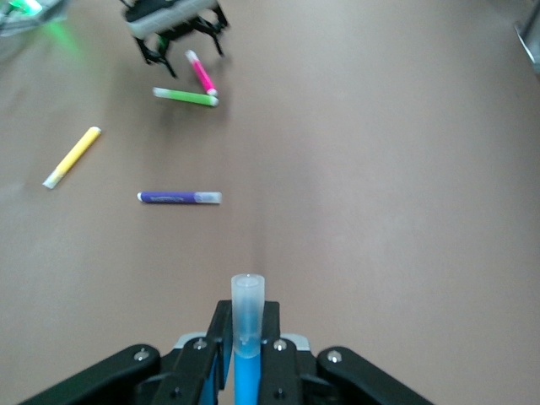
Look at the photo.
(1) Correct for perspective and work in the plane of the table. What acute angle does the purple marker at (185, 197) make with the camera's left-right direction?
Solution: 7°
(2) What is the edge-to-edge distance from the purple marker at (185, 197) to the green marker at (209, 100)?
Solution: 17 cm
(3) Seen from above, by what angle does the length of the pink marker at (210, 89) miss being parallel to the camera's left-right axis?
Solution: 64°
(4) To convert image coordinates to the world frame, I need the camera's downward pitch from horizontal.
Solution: 60°
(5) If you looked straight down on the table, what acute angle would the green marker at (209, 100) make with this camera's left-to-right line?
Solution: 24°
